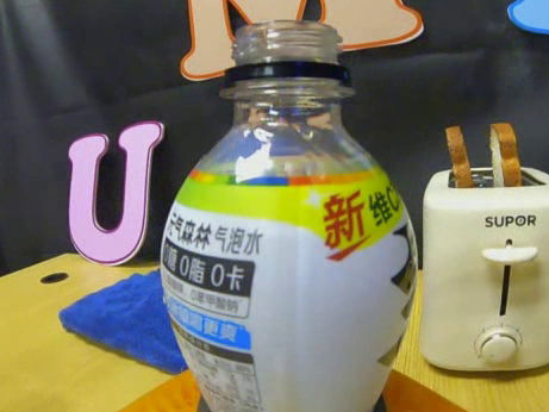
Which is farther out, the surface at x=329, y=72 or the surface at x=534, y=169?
The surface at x=534, y=169

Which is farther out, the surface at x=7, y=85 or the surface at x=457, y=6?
The surface at x=7, y=85

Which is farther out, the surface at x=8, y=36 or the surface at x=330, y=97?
The surface at x=8, y=36

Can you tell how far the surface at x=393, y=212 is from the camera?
3.0 in

